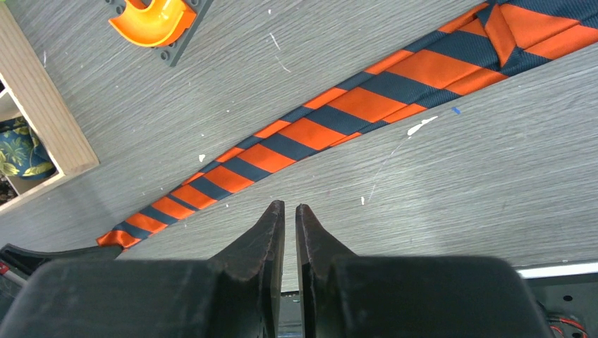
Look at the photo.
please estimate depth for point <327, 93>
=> 10.7 in
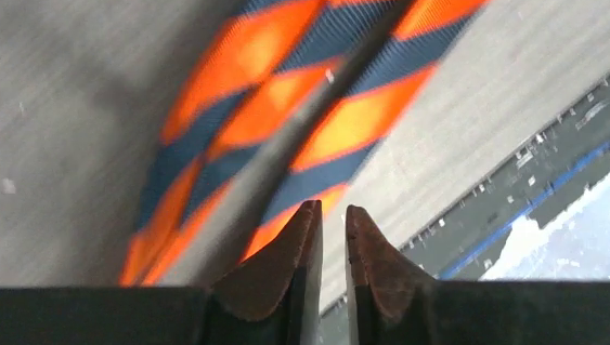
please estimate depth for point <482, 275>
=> 12.9 in
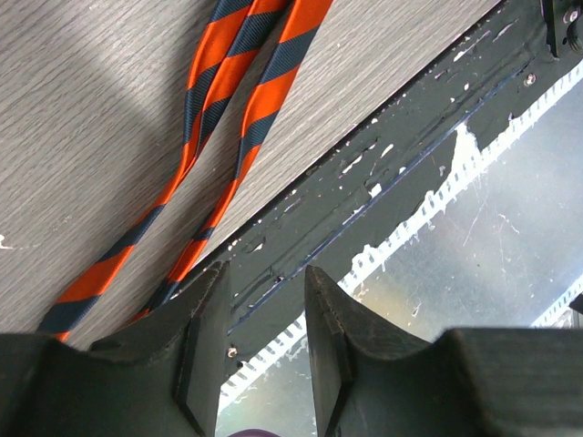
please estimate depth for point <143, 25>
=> 7.9 in
